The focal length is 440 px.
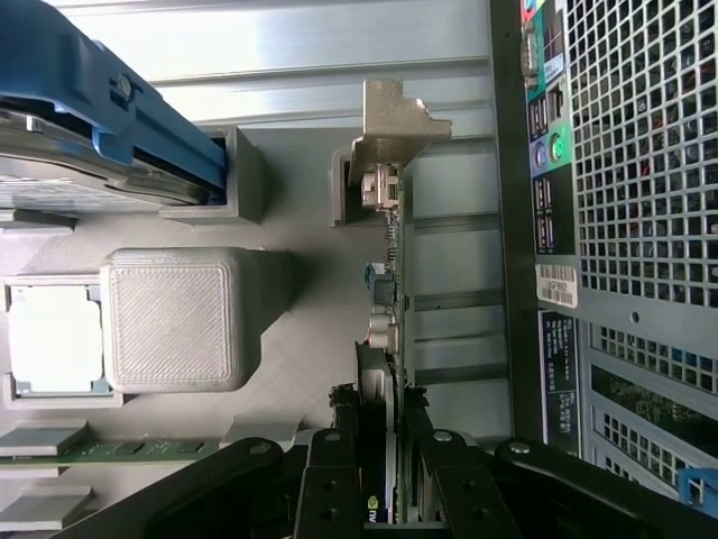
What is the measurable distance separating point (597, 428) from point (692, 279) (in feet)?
0.38

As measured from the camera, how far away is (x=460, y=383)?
0.768 ft

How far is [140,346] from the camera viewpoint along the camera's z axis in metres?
0.09

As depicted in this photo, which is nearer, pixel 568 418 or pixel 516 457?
pixel 516 457

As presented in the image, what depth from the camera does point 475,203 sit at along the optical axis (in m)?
0.23

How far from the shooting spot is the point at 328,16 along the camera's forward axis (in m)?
0.22

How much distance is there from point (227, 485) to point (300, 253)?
0.15 meters

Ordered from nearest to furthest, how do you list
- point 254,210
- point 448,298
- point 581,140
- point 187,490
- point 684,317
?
1. point 187,490
2. point 684,317
3. point 581,140
4. point 254,210
5. point 448,298

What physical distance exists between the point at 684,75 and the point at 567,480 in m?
0.11

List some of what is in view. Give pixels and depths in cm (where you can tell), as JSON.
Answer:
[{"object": "raised grey block", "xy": [168, 320], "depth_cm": 8.4}, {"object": "gpu", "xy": [386, 309]}, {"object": "silver end bracket", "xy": [395, 119], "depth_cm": 9.9}, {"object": "grey parts fixture", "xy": [303, 371], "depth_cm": 22.8}, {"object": "open PC case", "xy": [640, 168], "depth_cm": 13.5}]

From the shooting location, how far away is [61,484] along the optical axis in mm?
227

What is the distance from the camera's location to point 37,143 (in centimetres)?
8.9

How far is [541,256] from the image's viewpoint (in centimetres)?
20.8

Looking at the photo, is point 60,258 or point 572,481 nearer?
point 572,481

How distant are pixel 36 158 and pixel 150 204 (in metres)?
0.10

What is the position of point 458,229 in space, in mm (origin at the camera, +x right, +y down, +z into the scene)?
(52, -23, 229)

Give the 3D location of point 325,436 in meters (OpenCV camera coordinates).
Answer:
(-0.008, 0.039, 0.106)

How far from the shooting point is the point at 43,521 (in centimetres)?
20.5
